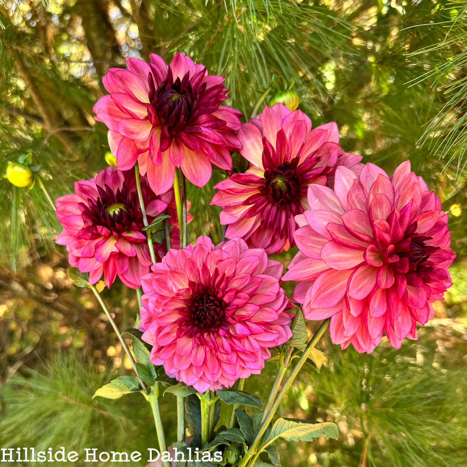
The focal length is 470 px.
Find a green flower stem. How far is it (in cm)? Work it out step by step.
Position in the image: (118, 333)
Edges: (90, 284), (147, 393)
Size in the image = sqrt((147 - 90)**2 + (393 - 284)**2) = 123 px
Actual size ~ 10.0 cm
Distance from the camera = focal length * actual size / size in the image = 470 * 10.0 / 123 = 38.2 cm
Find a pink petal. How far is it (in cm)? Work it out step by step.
Position in the image: (341, 256)
Edges: (321, 251), (363, 260)
Size in the image = sqrt((363 - 321)**2 + (260 - 251)**2) = 43 px
Actual size ~ 2.7 cm
Distance from the camera = focal length * actual size / size in the image = 470 * 2.7 / 43 = 29.5 cm
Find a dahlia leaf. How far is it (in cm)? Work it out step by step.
Position in the image: (302, 429)
Edges: (271, 429), (338, 429)
Size in the image = 338 - 271 = 67 px
Actual size ~ 4.9 cm
Distance from the camera = focal length * actual size / size in the image = 470 * 4.9 / 67 = 34.4 cm
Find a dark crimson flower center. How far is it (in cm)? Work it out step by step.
Position in the image: (113, 211)
Edges: (84, 209), (140, 212)
Size in the image = sqrt((140 - 84)**2 + (212 - 209)**2) = 56 px
Actual size ~ 4.4 cm
Distance from the camera = focal length * actual size / size in the image = 470 * 4.4 / 56 = 36.9 cm
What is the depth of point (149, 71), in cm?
32.8
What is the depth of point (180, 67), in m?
0.342
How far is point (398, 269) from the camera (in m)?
0.289
